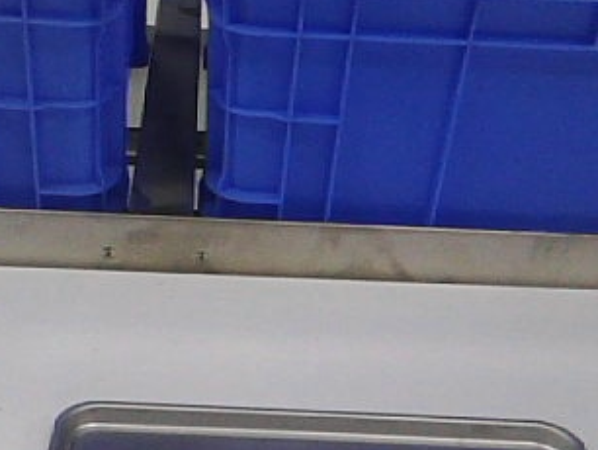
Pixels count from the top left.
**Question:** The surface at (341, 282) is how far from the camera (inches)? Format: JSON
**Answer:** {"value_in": 23.2}

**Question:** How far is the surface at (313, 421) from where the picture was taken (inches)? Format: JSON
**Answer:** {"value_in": 17.3}

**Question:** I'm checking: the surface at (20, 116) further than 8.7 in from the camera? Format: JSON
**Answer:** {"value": true}

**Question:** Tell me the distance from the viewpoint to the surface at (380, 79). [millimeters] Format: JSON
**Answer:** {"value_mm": 542}

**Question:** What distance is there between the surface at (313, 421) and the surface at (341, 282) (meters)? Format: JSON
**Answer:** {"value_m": 0.161}

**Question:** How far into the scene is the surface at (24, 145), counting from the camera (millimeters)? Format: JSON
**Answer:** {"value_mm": 549}

